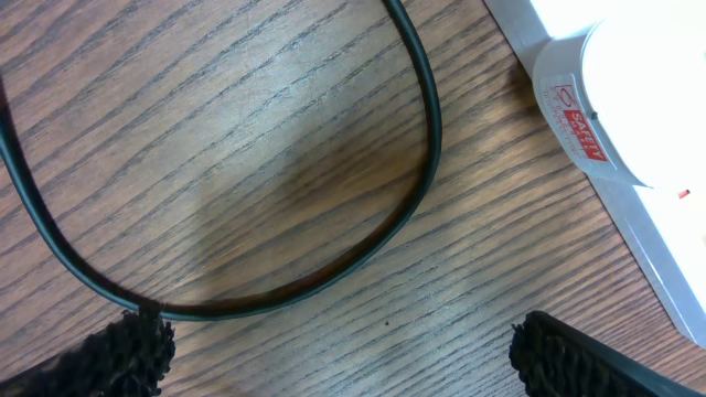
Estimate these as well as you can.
Input: Does the spot at [471, 114] fall at a range of less than 30 cm from the camera? Answer yes or no.
Output: yes
Input: Using depth, how far is the spot at [230, 77] from the spot at [471, 114]?
Output: The distance is about 9.1 cm.
Input: Estimate the camera's range to the spot at [680, 143].
Output: Maybe 8.9 cm.
Input: Let me know the depth of the spot at [612, 304].
Output: Somewhere near 15.5 cm.
Input: how far is the spot at [297, 35] from the spot at [245, 21] in real life
Output: Looks like 1.9 cm.
Input: what is distance of the spot at [245, 21] to the camera
Output: It's 12.6 cm away.
